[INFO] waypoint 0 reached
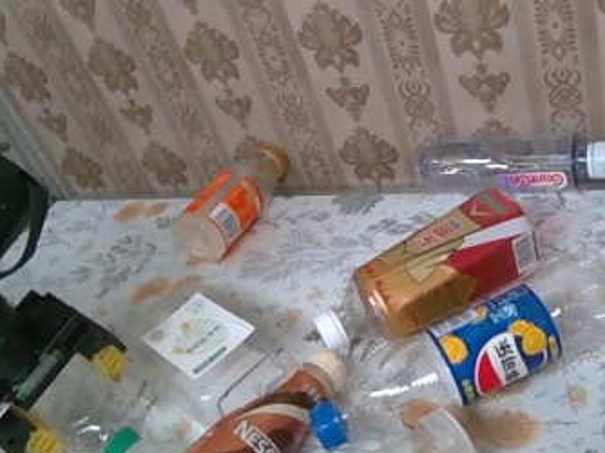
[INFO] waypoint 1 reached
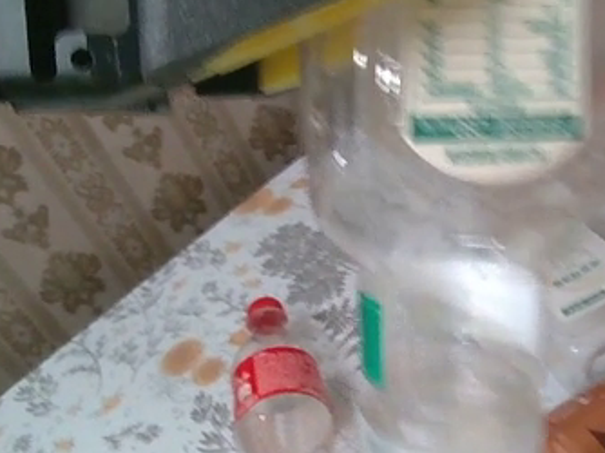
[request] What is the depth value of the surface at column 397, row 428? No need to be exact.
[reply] 6 inches
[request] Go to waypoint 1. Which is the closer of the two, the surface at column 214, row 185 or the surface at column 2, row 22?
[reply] The surface at column 2, row 22
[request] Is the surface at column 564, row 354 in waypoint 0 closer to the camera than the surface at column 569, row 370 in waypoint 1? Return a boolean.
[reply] False
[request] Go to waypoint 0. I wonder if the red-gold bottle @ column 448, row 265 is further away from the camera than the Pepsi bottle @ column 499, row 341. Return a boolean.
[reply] True
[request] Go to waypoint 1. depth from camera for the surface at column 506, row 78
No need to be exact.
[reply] 4 inches
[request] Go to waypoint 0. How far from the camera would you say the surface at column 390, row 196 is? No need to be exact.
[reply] 28 inches
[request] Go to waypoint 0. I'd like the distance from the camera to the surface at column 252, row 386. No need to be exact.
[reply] 21 inches
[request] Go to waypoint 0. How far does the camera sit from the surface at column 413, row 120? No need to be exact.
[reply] 28 inches
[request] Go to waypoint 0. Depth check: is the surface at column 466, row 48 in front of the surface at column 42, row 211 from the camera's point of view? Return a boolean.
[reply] False
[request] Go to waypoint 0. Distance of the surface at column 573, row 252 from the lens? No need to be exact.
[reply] 22 inches
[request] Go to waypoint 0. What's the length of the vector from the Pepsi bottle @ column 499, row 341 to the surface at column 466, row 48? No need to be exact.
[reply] 12 inches
